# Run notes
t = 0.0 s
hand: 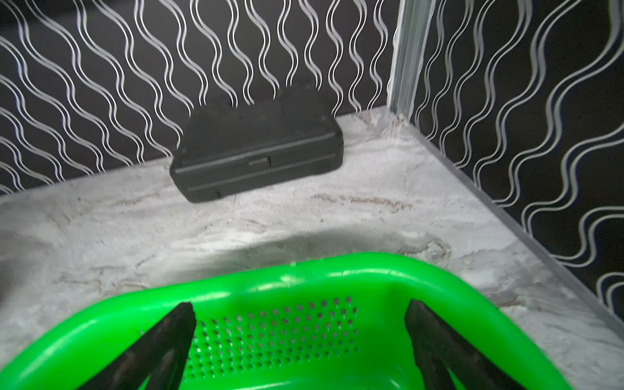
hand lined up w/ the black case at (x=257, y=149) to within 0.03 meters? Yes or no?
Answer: no
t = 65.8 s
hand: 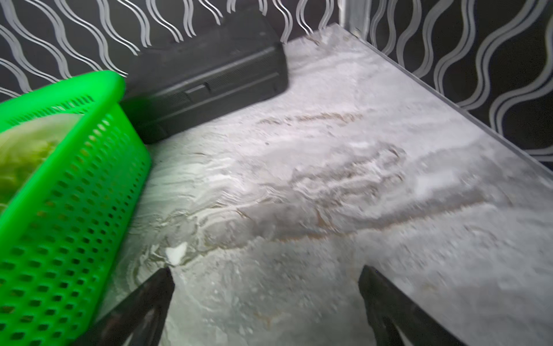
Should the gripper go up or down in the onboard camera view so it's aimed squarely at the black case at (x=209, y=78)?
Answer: To point straight at the black case at (x=209, y=78), the robot's hand shifts in its camera picture up.
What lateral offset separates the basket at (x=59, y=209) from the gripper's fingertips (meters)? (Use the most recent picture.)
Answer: With respect to the gripper tips, the lateral displacement of the basket at (x=59, y=209) is 0.149 meters to the left.
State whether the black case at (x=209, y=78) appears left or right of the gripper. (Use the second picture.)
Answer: To bring the tool in line with the black case at (x=209, y=78), nudge it left.
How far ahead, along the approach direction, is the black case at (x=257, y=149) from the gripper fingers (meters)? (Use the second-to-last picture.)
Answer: Depth-wise, along the approach, the black case at (x=257, y=149) lies in front of the fingers by 0.212 meters.
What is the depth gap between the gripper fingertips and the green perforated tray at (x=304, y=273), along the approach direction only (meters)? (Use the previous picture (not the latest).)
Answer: The along-axis distance from the fingertips to the green perforated tray at (x=304, y=273) works out to 0.027 meters.
